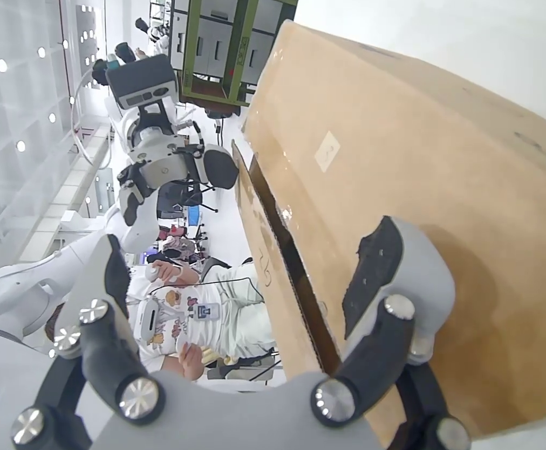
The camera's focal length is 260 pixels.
The surface at column 189, row 151 closer than the surface at column 181, row 55? True or false?
True
The surface at column 327, row 202 closer than the surface at column 503, row 388? True or false?
False
The surface at column 303, row 217 closer than the surface at column 448, row 449? True or false?
False
Tell me the distance from the viewpoint to the surface at column 260, row 302.
It's 103.7 centimetres away.
Could you tell me how far apart the surface at column 327, row 202 and the surface at column 189, row 151 really are?
About 21.0 centimetres, straight-line.
